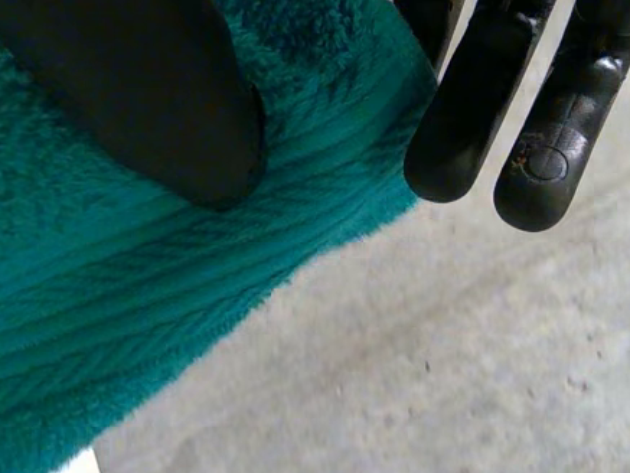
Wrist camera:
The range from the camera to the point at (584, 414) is 63.9 cm.
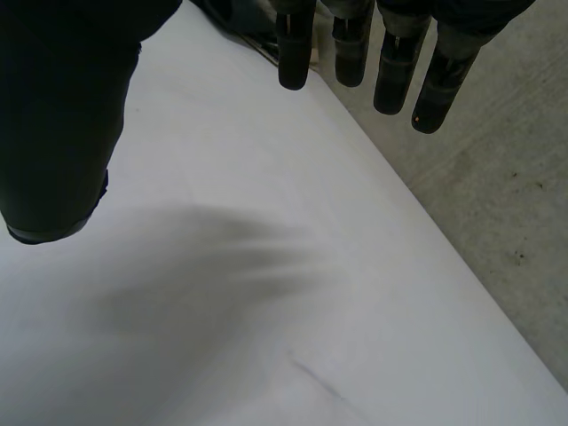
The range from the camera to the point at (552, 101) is 55.2 cm.
